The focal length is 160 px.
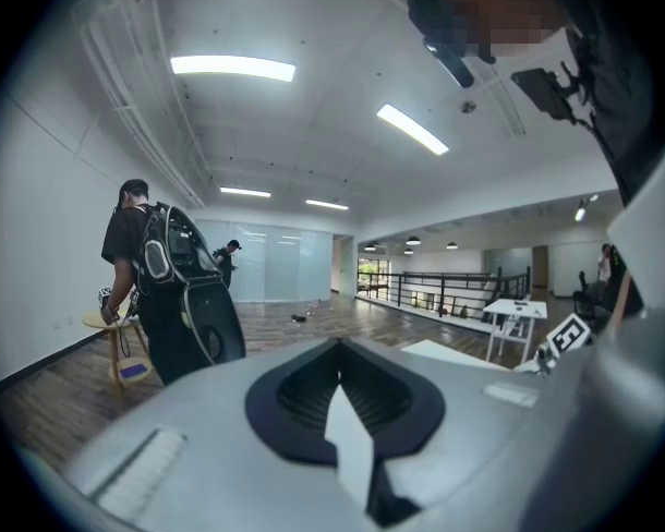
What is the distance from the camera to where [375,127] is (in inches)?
91.91

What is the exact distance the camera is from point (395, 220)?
410.2 centimetres

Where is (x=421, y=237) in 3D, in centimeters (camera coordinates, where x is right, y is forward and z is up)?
(282.7, 482.1, 91.6)

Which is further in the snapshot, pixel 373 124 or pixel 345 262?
pixel 345 262

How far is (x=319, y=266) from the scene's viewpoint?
5067mm

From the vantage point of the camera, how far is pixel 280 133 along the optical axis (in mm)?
2556

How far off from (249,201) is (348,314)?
410.1 centimetres

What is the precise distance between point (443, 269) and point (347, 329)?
3494 mm

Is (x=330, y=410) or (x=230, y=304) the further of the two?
(x=230, y=304)

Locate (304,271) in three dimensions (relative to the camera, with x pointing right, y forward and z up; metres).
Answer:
(-0.830, 4.878, -0.180)

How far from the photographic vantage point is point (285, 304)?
4.26 m

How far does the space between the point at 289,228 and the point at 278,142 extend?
2.41 meters

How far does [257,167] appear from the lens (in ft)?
11.35

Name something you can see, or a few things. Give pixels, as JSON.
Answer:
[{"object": "large black backpack", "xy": [185, 243]}]

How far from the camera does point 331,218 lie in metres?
5.26

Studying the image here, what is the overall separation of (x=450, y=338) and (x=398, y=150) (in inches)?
143.19

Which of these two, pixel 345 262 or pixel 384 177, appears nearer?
pixel 384 177

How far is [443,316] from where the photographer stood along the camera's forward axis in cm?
294.6
